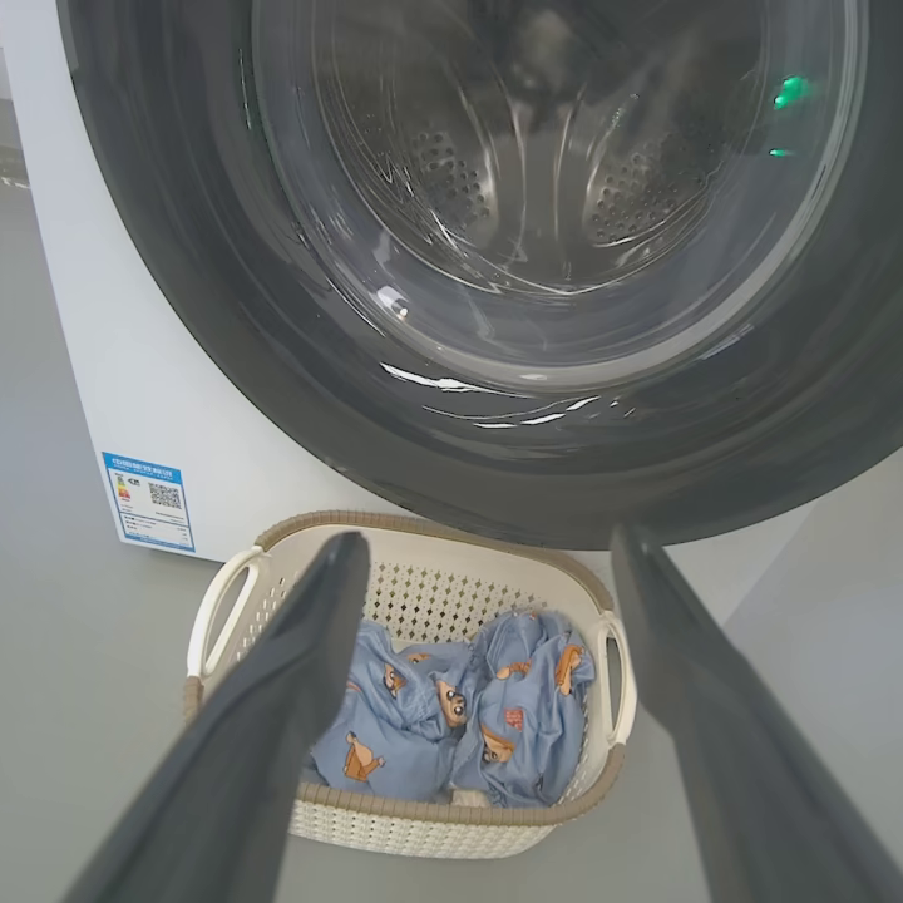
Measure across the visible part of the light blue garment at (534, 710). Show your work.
Real size ~ 8.4 cm
Opposite edges: (474, 699), (584, 719)
Apparent size = sqrt((584 - 474)**2 + (719 - 699)**2) = 112 px
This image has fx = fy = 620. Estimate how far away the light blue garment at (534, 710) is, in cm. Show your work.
Distance = focal length * real size / apparent size = 620 * 8.4 / 112 = 46.5 cm
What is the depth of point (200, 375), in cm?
45.4
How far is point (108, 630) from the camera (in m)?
0.53
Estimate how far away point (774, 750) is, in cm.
6.7
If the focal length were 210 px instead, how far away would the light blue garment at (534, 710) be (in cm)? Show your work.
Distance = focal length * real size / apparent size = 210 * 8.4 / 112 = 15.8 cm
